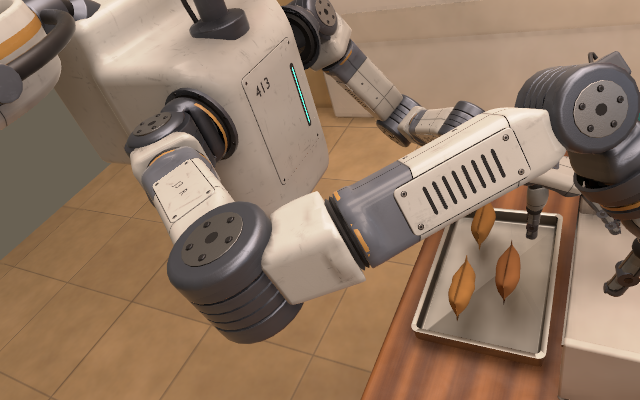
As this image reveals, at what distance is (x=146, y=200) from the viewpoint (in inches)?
103.67

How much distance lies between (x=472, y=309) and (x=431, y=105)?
184.7 centimetres

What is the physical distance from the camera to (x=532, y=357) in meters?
0.638

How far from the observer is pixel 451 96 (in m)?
2.356

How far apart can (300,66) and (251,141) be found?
162 millimetres

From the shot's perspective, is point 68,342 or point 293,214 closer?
point 293,214

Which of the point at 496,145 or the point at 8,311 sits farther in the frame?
the point at 8,311

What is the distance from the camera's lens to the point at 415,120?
84.0 cm

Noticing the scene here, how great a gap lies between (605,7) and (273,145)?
5.737 ft

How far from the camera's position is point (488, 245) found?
83.2cm

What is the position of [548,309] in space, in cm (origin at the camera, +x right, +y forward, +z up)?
(32.8, 68.5, -15.7)

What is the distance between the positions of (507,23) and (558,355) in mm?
1719

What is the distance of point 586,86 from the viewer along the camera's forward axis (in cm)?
29.3

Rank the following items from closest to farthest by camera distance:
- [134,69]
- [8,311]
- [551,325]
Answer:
[134,69], [551,325], [8,311]

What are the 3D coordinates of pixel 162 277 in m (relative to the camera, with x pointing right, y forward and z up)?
(-0.697, 2.109, -0.343)

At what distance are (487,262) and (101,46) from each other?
674 mm

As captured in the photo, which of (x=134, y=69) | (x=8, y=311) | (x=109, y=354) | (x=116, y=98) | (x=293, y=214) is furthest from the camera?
(x=8, y=311)

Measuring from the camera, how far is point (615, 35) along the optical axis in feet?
6.140

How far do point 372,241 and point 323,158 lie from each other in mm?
521

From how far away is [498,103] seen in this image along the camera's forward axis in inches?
89.53

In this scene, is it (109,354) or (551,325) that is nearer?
(551,325)

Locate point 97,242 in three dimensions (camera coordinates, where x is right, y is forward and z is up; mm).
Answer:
(-1143, 2447, -218)

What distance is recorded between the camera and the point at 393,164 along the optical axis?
1.101ft
